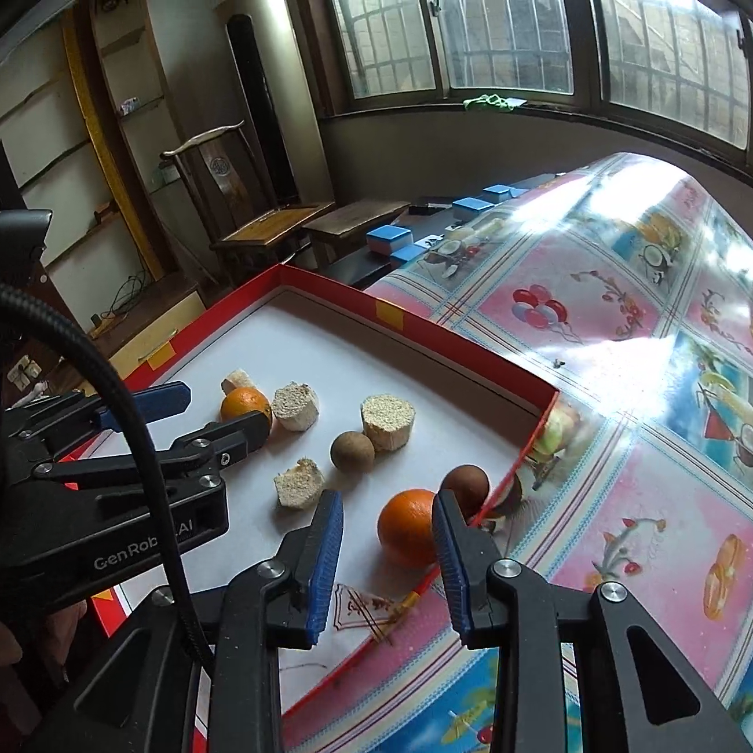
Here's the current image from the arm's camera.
> Not the length, the width: how wide is the small brown round fruit located at 351,450? Roughly is fine.
0.02 m
